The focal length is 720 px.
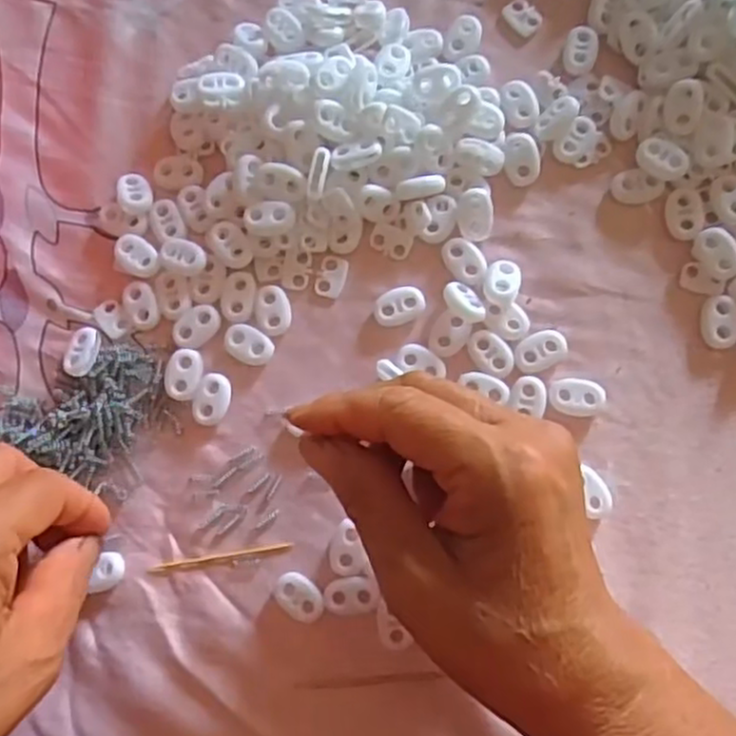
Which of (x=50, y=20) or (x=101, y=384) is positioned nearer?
(x=101, y=384)

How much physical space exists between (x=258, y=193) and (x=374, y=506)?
0.152 meters

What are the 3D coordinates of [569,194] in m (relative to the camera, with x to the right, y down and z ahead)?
(0.089, -0.077, 0.320)

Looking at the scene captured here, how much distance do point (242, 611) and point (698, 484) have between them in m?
0.195

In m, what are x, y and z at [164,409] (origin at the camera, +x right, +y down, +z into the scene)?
(-0.089, 0.018, 0.316)

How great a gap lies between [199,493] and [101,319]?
8.9 cm

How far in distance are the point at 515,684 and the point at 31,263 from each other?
0.270 m

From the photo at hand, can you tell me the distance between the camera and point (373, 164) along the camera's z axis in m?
0.315

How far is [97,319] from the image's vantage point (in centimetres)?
32.3

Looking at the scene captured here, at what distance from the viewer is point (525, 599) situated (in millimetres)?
212

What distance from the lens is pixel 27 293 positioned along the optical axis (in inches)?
12.97

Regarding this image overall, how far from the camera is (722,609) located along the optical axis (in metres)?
0.289

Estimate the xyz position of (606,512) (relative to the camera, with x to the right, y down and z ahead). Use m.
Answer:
(0.097, 0.059, 0.296)

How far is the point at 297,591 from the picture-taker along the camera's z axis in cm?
29.6

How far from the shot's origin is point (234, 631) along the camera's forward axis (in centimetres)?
29.9

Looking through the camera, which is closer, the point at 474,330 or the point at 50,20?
the point at 474,330

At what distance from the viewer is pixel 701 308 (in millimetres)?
307

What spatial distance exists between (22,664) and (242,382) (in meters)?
0.136

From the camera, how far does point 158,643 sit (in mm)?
300

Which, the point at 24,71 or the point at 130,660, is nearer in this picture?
the point at 130,660

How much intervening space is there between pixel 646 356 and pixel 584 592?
0.412 feet
